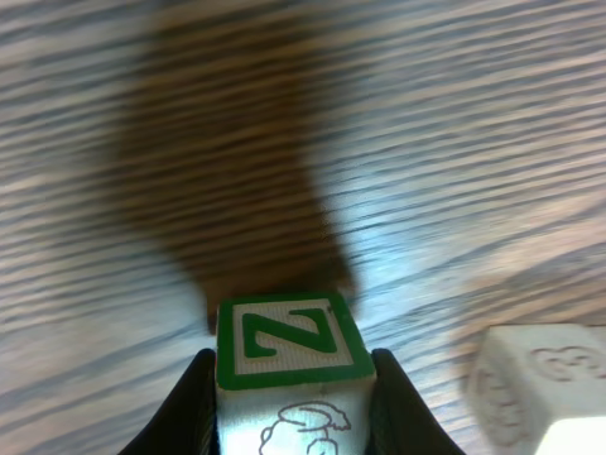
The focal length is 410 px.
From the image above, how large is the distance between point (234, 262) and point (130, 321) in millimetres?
31

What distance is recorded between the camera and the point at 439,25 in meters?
0.075

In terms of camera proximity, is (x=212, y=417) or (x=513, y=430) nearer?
(x=212, y=417)

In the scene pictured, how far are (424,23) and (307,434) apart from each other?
0.264 feet

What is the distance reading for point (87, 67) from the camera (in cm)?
7.1

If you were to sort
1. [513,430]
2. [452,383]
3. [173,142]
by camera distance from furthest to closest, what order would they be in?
[452,383]
[513,430]
[173,142]

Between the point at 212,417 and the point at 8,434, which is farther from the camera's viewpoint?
the point at 8,434

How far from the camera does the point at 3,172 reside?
0.078m

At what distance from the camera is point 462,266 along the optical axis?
0.334ft

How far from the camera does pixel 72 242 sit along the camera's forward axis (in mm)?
87

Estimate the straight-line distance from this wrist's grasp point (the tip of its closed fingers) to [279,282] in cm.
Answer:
2.1

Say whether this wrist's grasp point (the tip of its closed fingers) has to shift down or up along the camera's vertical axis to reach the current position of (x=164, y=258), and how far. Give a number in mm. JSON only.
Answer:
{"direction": "up", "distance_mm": 27}

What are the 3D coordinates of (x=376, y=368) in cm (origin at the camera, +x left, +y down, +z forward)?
(-1.5, 2.8, 8.2)

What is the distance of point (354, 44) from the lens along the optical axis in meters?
0.075

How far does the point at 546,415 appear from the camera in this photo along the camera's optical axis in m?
0.091

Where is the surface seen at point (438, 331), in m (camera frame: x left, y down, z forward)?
(-0.037, 0.028, 0.112)

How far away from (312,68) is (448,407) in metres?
0.109

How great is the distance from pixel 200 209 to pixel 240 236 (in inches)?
0.43

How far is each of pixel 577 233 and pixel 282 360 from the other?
0.078m

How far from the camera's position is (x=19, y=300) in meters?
0.092

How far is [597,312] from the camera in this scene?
115mm

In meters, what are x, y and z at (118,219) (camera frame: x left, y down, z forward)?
(0.039, -0.002, 0.086)

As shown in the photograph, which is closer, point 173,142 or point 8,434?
point 173,142

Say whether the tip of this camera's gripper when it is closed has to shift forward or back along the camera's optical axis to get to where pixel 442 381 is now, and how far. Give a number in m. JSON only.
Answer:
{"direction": "forward", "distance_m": 0.026}

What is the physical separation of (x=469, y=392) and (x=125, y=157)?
0.370 feet

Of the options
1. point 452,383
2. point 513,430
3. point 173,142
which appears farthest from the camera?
point 452,383

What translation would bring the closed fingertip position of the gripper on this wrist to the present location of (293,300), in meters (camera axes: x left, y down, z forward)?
(-0.002, -0.017, 0.001)
